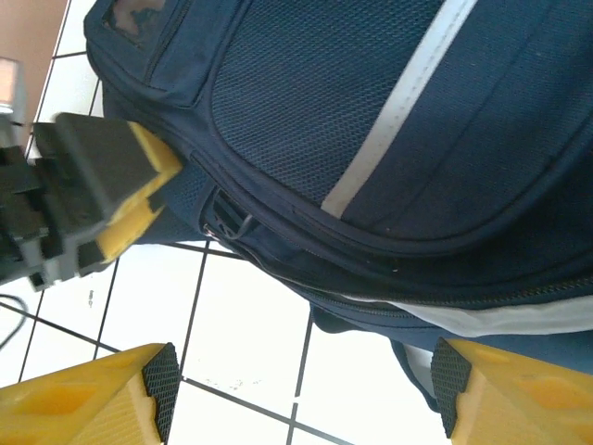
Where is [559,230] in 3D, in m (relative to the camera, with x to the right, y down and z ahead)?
(0.088, 0.001, 0.121)

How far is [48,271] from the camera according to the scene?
0.197 metres

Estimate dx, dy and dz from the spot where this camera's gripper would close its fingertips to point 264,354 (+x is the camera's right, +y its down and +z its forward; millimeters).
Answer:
(-24, 55, 163)

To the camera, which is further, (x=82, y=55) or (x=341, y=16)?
(x=82, y=55)

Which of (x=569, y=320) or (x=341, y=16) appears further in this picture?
(x=341, y=16)

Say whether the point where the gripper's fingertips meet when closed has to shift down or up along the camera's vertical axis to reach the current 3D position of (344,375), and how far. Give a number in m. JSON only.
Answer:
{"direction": "down", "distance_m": 0.059}

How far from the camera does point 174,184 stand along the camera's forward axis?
9.80 inches

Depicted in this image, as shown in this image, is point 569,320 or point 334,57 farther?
point 334,57

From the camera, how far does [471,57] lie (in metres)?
0.121

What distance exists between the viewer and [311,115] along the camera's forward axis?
15.4cm

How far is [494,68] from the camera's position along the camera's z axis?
119 millimetres

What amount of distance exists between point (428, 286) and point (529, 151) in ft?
0.190

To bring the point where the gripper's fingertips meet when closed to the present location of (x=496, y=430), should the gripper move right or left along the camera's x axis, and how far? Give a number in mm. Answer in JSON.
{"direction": "right", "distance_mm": 33}

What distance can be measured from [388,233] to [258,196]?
0.069 m

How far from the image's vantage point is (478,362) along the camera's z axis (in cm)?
7.5

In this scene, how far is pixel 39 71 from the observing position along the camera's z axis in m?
0.459

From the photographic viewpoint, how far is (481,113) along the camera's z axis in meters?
0.123

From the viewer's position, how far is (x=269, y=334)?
0.257 meters

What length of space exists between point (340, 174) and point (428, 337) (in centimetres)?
8.5

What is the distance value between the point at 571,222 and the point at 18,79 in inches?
11.57

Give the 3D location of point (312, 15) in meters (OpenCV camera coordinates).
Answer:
(0.007, -0.091, 0.156)

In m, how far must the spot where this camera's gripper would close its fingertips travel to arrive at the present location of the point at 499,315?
0.073

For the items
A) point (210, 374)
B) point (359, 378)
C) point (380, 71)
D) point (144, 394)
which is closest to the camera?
point (144, 394)

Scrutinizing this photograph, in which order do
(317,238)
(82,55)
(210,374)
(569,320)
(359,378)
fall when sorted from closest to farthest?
(569,320)
(317,238)
(359,378)
(210,374)
(82,55)

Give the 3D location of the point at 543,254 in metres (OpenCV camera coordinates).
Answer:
(0.083, 0.009, 0.122)

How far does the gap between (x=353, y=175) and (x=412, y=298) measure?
0.174ft

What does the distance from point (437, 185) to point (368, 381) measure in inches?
5.61
